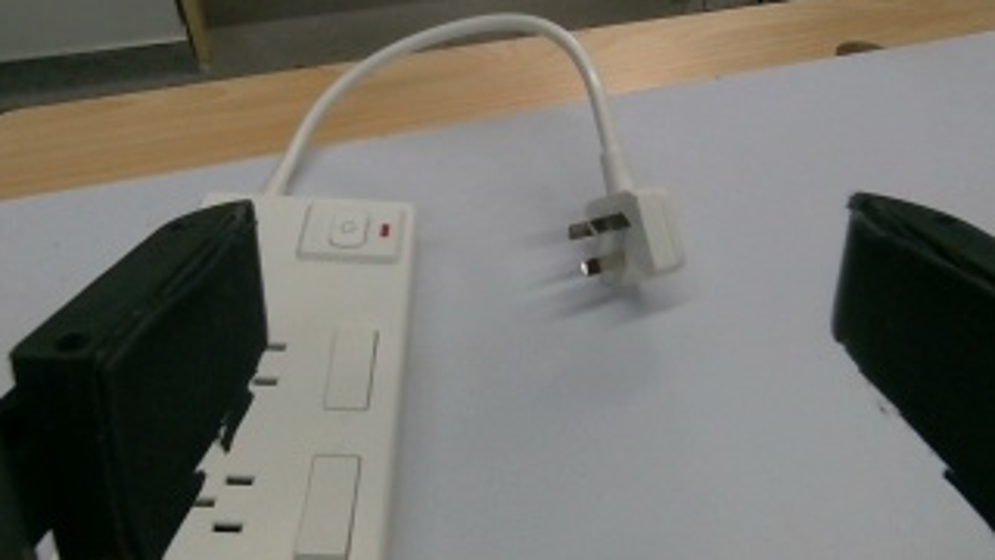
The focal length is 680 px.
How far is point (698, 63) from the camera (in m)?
0.448
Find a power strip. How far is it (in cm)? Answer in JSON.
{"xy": [293, 505], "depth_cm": 18.9}
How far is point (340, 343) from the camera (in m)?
0.227
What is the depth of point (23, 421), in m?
0.061
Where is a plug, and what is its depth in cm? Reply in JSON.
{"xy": [632, 228], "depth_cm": 26.1}
